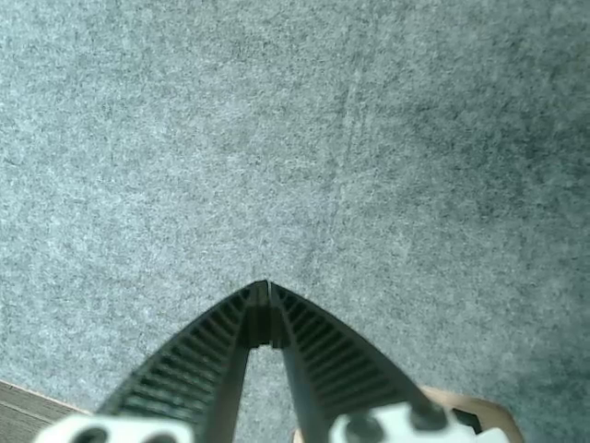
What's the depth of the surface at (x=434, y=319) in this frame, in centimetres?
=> About 23.3 centimetres from the camera.
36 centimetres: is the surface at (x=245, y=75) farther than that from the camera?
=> Nope.
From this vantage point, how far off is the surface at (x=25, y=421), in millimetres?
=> It's 1108 millimetres away.
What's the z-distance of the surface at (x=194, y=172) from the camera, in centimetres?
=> The depth is 25.4 centimetres.
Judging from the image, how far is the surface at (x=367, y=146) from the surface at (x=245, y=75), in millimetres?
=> They're about 81 millimetres apart.
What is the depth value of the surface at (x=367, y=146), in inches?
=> Depth: 9.1 inches.
